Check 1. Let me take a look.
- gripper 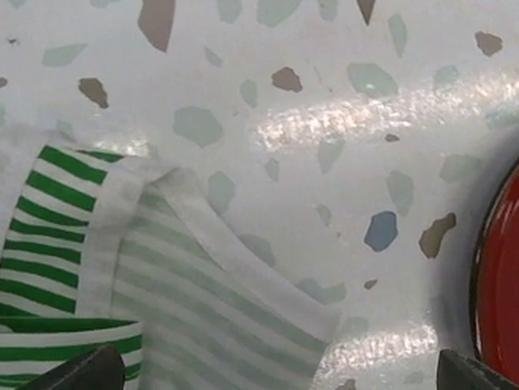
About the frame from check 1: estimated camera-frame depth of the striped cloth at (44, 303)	21.1 centimetres.
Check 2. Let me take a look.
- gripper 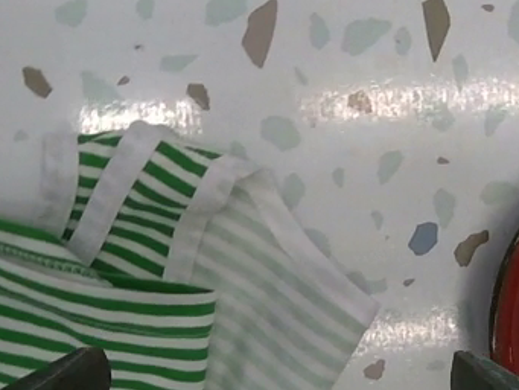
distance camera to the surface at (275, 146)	25.7 centimetres.
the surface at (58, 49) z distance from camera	25.4 centimetres.
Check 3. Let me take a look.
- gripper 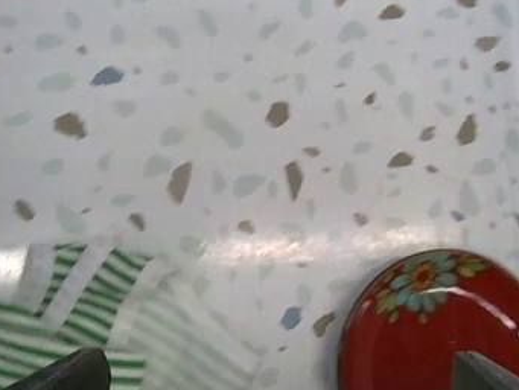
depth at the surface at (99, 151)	38.0 centimetres.
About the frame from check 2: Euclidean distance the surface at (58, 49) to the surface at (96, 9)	2.2 centimetres.
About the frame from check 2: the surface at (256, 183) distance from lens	24.9 centimetres.
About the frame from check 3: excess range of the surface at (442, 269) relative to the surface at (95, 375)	25.2 centimetres.
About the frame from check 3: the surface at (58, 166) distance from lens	37.4 centimetres.
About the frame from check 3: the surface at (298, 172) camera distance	40.0 centimetres.
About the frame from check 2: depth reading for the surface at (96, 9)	25.4 centimetres.
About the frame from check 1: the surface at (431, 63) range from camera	22.4 centimetres.
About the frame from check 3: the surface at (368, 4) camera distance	43.2 centimetres.
